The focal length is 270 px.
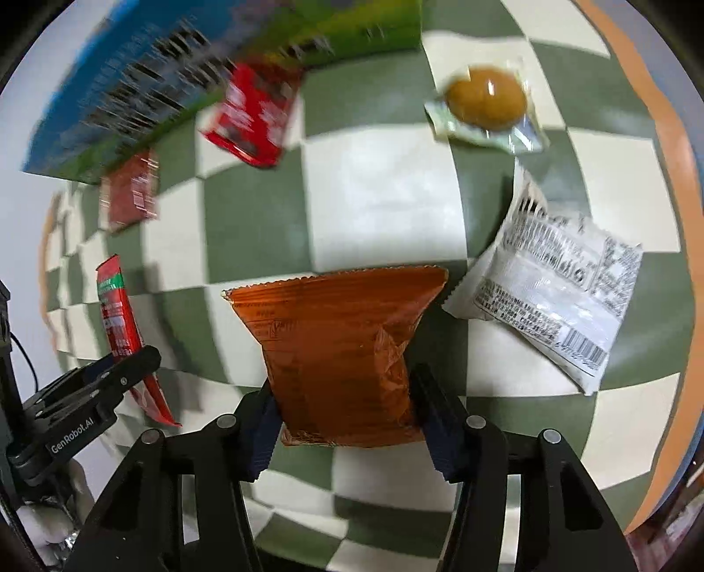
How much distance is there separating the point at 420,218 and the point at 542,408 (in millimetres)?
155

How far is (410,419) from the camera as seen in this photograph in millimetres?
92

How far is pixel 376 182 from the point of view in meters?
0.161

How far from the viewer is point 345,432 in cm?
9.2

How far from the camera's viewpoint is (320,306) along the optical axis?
88 millimetres

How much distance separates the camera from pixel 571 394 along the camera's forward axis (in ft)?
0.453

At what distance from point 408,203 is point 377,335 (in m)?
0.101

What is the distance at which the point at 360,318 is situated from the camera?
87mm

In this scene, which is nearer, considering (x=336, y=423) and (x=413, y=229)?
(x=336, y=423)

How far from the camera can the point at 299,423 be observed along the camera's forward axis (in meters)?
0.093

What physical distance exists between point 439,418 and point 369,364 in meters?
0.029

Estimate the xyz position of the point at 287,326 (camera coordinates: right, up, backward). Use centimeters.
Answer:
(-2.3, -1.0, -8.9)

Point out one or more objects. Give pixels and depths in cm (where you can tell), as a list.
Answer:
- blue-green milk carton (176, 79)
- green-and-white checkered cloth (379, 198)
- vacuum-packed brown egg (484, 101)
- white wrapped snack (555, 291)
- orange snack bag (339, 348): 8.7 cm

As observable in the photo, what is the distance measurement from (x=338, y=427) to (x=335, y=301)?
4.6 centimetres

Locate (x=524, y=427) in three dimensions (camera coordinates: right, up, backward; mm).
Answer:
(119, -93, -149)

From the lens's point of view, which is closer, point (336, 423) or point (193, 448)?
point (193, 448)

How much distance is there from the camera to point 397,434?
9.2 cm

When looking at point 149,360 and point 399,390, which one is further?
point 149,360
